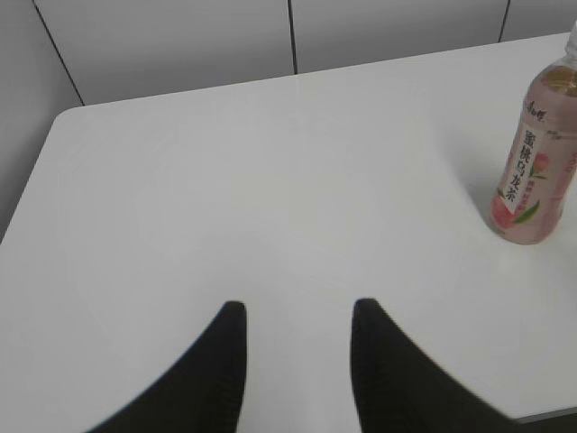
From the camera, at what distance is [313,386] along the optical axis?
0.361 meters

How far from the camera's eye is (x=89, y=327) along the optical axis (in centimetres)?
42.2

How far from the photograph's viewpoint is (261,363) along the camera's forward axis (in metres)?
0.380

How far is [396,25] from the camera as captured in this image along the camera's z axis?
783 millimetres

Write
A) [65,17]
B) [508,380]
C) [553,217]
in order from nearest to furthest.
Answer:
[508,380] < [553,217] < [65,17]

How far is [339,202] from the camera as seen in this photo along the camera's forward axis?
51.3cm

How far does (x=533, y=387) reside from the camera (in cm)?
34.6

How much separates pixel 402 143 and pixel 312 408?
35.7 centimetres

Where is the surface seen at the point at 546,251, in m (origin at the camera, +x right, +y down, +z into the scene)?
(0.252, 0.048, 0.436)

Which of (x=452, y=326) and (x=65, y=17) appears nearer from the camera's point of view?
(x=452, y=326)

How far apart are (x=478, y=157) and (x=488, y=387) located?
0.292 meters

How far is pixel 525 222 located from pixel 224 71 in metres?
0.575

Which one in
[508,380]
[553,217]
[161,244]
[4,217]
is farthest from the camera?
[4,217]

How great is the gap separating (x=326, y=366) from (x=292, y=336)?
0.040 m

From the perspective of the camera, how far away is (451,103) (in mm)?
638

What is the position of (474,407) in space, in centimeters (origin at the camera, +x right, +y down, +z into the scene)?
(3.0, 3.4, 7.3)

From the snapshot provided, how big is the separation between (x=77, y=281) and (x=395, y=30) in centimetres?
65.0

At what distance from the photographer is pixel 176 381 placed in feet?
0.270

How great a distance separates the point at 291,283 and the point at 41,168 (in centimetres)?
41.0

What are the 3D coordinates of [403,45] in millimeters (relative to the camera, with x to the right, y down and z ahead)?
(209, -283, 810)

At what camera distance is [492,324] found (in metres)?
0.386

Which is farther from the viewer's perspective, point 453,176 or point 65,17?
point 65,17

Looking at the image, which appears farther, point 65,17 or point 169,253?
point 65,17
